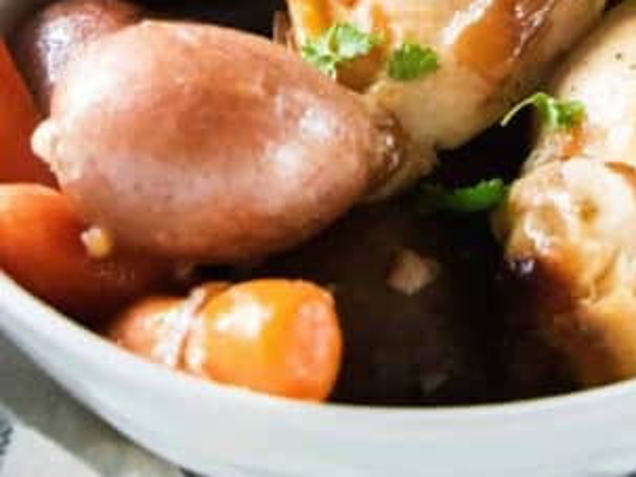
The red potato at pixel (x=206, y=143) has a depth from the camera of 51.7 centimetres.
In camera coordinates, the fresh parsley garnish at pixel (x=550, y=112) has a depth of 55.7 centimetres.
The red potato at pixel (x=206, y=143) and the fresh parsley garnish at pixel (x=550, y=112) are 8.0 centimetres apart.
